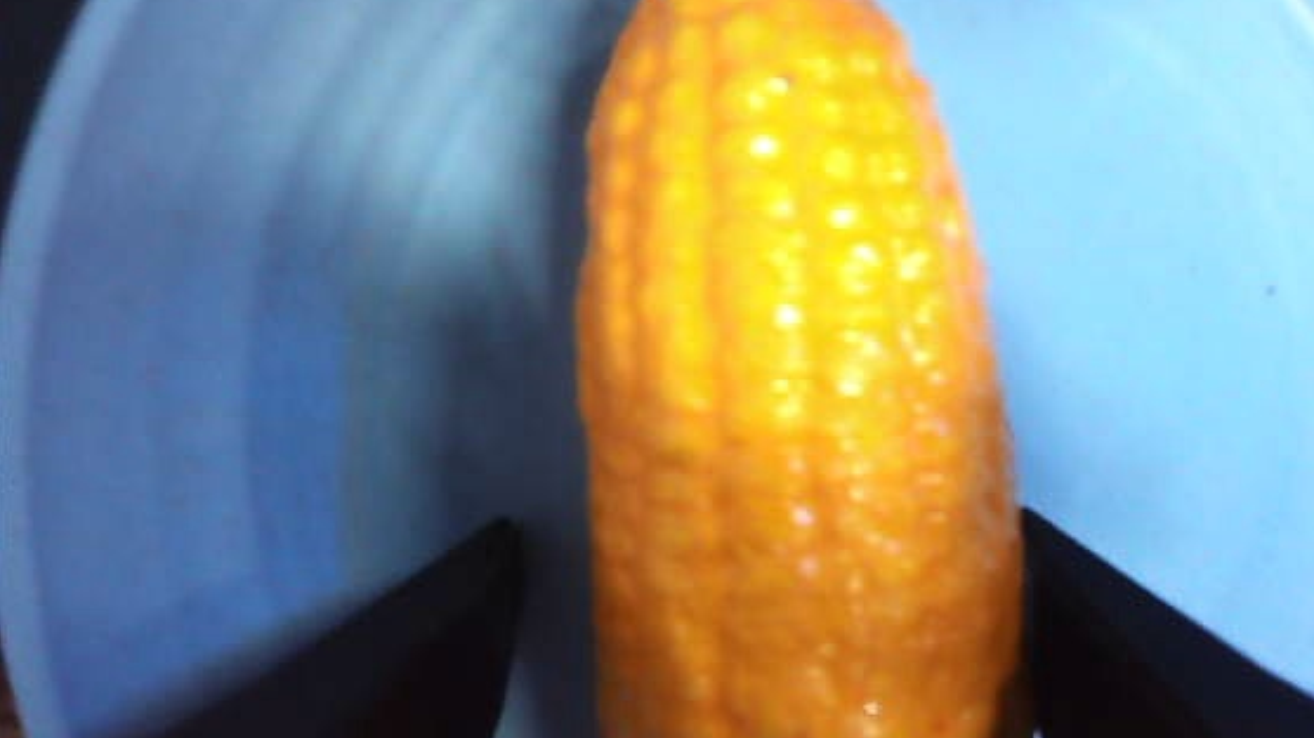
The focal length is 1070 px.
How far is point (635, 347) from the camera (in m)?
0.10
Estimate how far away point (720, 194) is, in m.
0.10
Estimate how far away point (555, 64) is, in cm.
12.7
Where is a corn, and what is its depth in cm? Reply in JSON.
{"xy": [810, 545], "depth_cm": 9.3}
